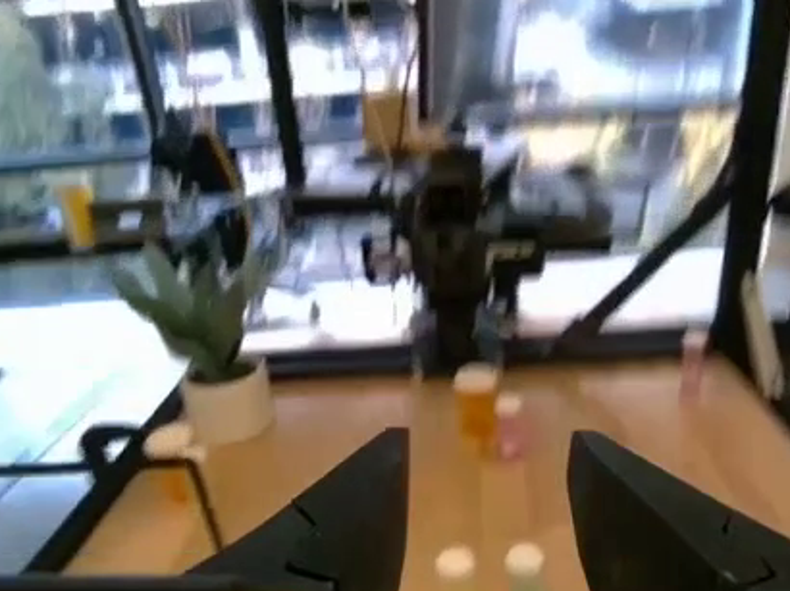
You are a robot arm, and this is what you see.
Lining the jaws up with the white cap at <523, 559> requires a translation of 5 cm right and 24 cm down.
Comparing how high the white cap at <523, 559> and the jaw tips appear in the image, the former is lower.
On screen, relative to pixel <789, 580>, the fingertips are higher.
